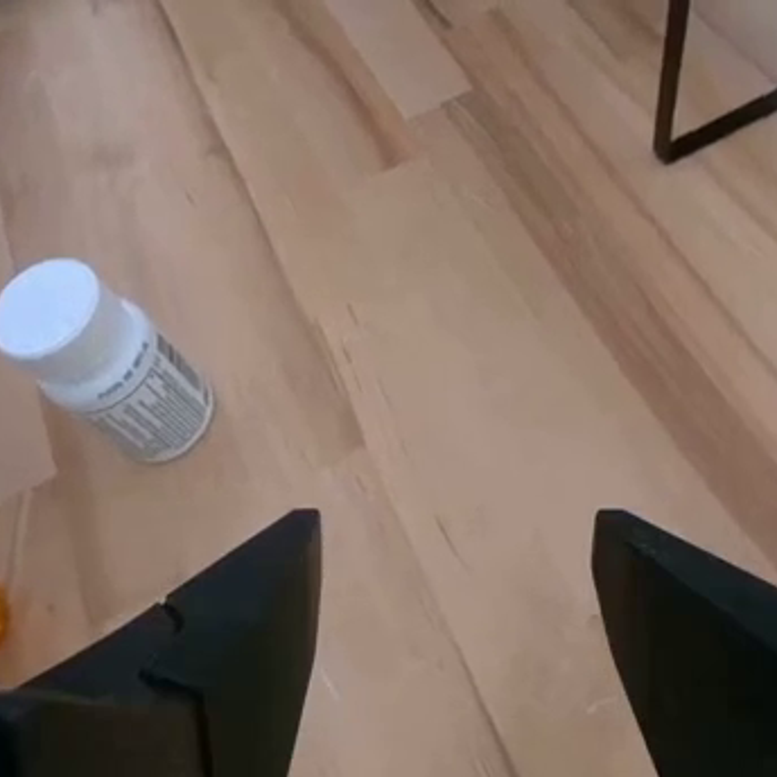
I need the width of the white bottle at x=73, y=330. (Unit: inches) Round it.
~2 in
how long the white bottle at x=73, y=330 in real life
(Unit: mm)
~99 mm
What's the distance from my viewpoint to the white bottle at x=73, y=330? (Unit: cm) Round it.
~26 cm
